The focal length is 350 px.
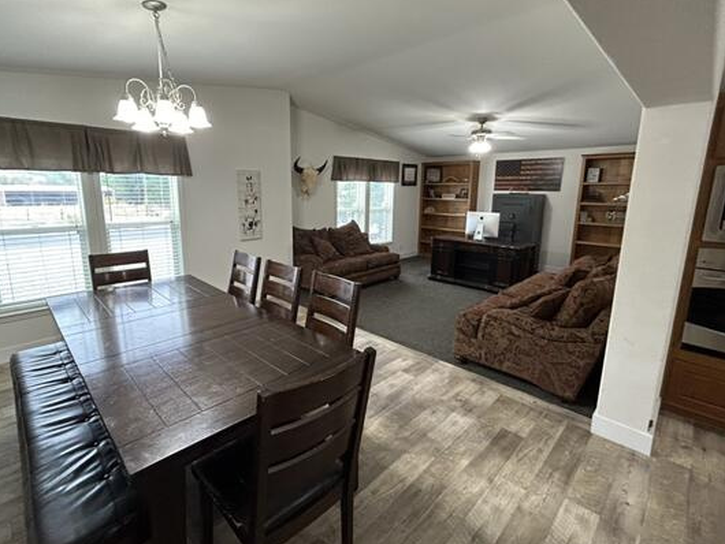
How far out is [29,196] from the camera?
111 inches

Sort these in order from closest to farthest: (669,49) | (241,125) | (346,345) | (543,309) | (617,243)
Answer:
(669,49), (346,345), (543,309), (241,125), (617,243)

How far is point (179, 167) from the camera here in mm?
3491

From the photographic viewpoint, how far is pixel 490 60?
3.00m

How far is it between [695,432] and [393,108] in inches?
168

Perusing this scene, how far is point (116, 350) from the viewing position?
158cm

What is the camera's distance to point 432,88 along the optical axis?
3.73m

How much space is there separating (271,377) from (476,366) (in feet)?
7.23

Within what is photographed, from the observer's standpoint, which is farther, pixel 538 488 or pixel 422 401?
pixel 422 401

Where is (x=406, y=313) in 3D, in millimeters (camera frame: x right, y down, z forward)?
(527, 496, 4382)

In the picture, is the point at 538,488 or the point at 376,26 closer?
the point at 538,488

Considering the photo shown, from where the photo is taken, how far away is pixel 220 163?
151 inches

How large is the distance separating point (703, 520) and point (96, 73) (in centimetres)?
495

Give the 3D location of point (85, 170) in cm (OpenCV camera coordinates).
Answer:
(-243, -90, 293)

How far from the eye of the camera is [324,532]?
1631mm

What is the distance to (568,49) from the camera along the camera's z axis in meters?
2.75

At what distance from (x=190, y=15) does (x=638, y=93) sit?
249cm

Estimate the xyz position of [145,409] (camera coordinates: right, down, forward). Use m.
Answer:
(-0.74, 0.46, 1.19)

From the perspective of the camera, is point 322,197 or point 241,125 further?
point 322,197

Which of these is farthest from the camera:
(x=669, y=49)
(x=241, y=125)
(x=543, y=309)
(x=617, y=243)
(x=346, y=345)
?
(x=617, y=243)

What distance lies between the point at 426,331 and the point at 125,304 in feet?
9.12

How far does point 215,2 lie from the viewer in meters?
1.89

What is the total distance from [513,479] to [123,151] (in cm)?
393
